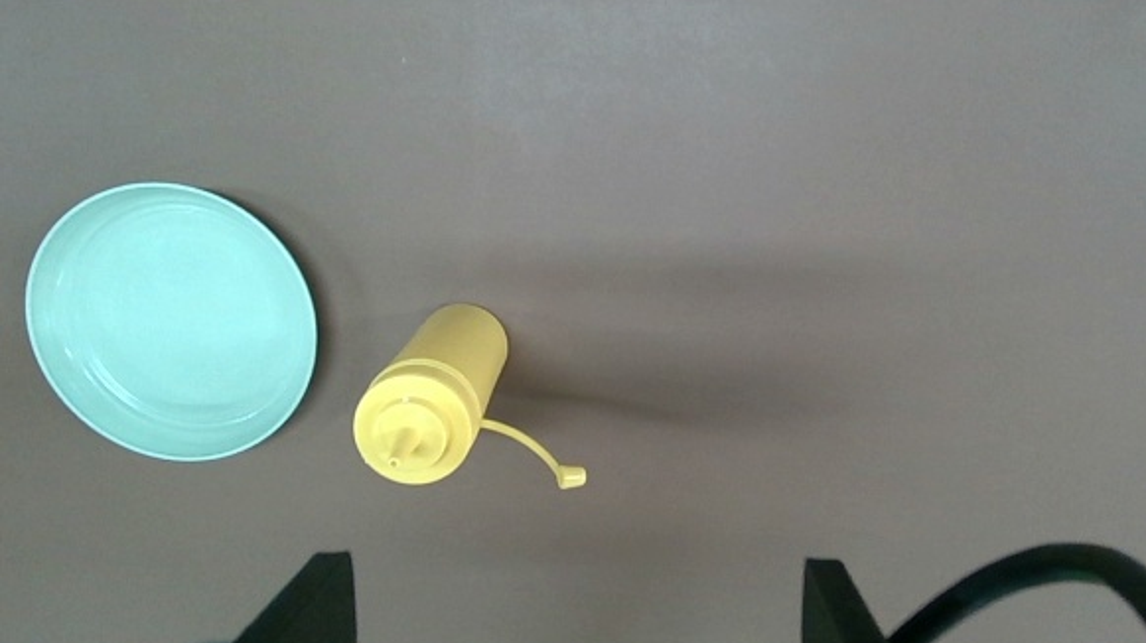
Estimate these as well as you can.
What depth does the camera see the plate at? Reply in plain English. The plate lies at roughly 21.4 inches from the camera.
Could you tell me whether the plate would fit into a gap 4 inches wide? No
